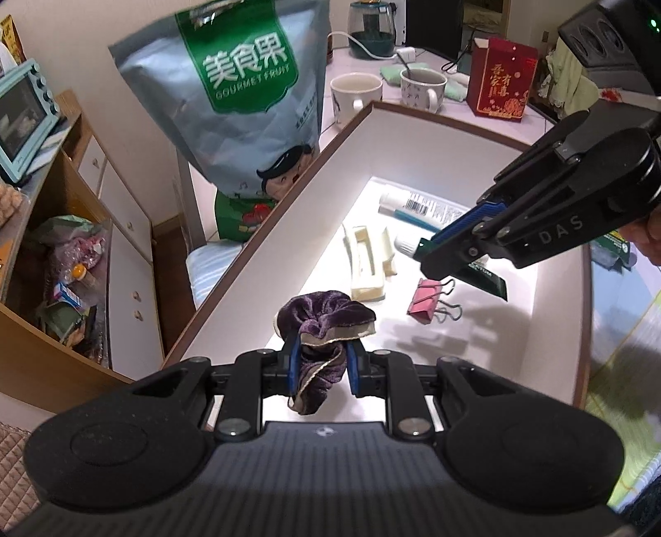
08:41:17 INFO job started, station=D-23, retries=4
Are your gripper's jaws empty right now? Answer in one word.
No
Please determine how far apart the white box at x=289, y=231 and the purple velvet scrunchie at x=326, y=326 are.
13.6 centimeters
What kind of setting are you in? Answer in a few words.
A cluttered indoor room
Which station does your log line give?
The log line gives station D-23.
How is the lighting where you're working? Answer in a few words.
Bright, with some shadows
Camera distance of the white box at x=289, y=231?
25.1 centimeters
